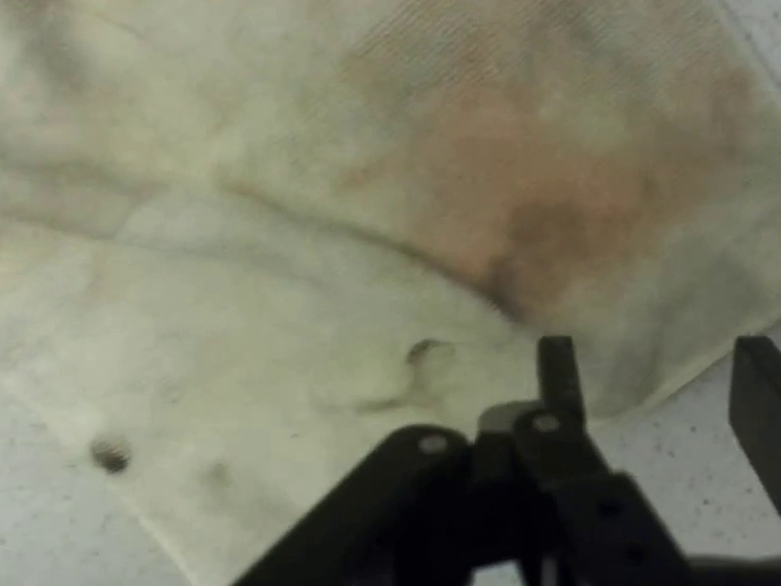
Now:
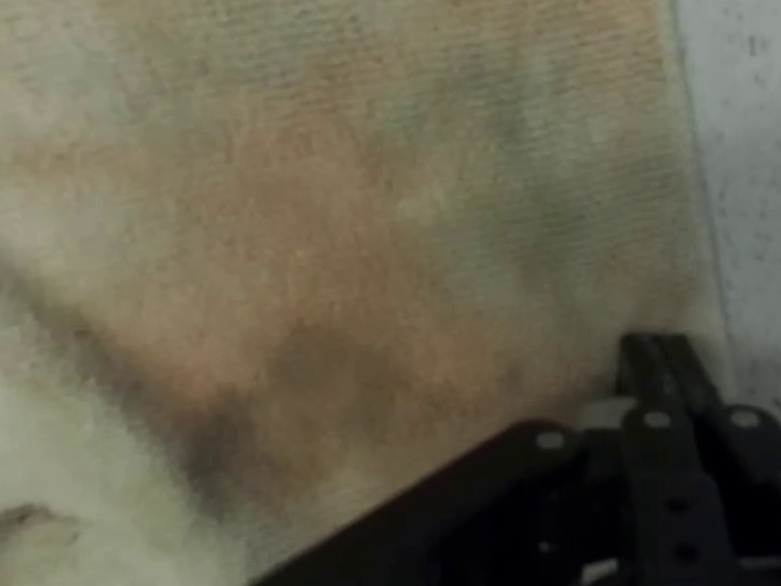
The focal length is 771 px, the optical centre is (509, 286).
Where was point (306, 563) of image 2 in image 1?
on the gripper
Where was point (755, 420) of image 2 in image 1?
on the gripper
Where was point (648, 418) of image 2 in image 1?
on the gripper
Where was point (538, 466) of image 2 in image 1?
on the gripper
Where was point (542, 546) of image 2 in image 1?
on the gripper
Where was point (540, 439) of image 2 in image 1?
on the gripper
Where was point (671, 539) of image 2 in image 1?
on the gripper
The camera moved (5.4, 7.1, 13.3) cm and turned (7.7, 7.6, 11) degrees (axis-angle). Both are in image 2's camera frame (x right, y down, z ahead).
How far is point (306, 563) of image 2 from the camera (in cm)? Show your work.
Match in image 1: it moves with the camera, so can't triangulate
Estimated depth ≈ 9.4 cm
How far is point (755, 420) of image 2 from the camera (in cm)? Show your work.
Match in image 1: it moves with the camera, so can't triangulate
Estimated depth ≈ 12.7 cm
